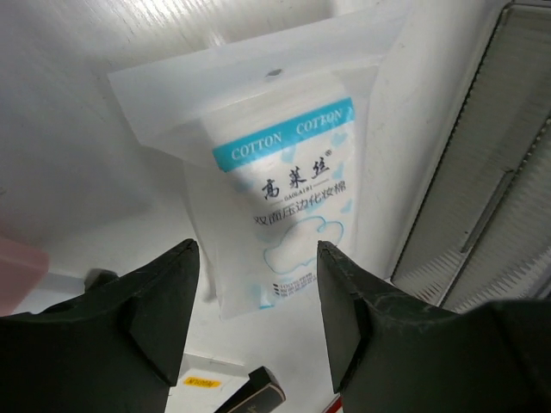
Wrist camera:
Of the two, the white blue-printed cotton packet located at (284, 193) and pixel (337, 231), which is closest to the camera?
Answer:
The white blue-printed cotton packet located at (284, 193)
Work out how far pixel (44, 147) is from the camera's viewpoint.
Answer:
12.9 centimetres
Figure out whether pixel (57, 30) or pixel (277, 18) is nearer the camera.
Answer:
Pixel (57, 30)
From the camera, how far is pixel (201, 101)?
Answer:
12.7 centimetres
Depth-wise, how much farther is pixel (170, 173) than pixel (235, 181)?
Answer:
2.6 centimetres
